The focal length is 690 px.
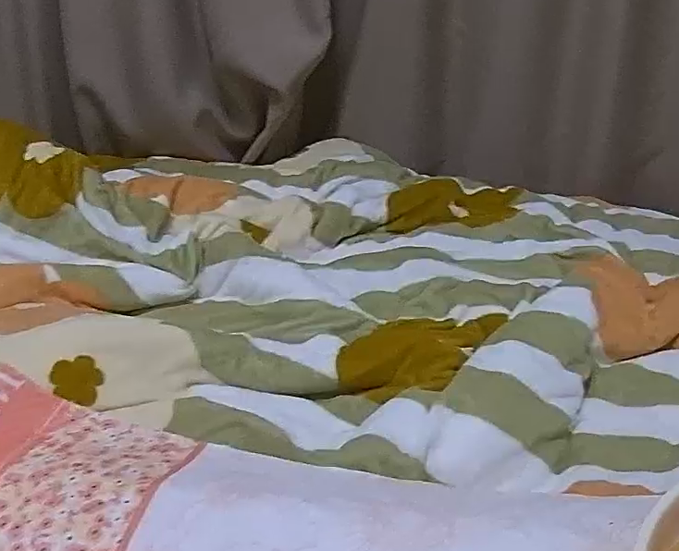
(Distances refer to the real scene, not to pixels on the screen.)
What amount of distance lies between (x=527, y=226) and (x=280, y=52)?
1.845ft

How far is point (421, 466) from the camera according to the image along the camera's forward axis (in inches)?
23.45

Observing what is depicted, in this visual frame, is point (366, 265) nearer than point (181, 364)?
No

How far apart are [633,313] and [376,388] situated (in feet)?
1.159

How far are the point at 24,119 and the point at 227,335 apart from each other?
1015 millimetres

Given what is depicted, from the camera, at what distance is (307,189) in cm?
123.2

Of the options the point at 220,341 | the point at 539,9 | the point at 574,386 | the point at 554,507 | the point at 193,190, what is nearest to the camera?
the point at 554,507

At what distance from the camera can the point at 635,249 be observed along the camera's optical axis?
1.071 meters

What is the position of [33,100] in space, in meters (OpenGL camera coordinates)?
(-0.707, 0.430, -1.452)

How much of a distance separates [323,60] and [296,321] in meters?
0.699

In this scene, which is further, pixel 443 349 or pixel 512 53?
pixel 512 53

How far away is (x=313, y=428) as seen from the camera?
704mm

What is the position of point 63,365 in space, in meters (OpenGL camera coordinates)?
(-0.323, -0.088, -0.756)

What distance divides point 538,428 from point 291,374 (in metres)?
0.277

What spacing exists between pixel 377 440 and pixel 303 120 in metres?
0.949

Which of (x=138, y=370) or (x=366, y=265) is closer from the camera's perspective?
(x=138, y=370)

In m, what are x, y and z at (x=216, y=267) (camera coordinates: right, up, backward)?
(-0.174, 0.015, -0.971)

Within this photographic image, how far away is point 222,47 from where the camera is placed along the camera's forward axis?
1281 millimetres

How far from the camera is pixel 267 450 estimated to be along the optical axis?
0.670 m

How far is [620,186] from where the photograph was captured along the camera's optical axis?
1.362 m

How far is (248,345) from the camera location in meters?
0.797

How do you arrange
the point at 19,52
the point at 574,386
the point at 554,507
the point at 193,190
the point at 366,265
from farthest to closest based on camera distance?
the point at 19,52, the point at 193,190, the point at 366,265, the point at 574,386, the point at 554,507

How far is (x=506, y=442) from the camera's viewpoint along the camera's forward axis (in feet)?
2.035
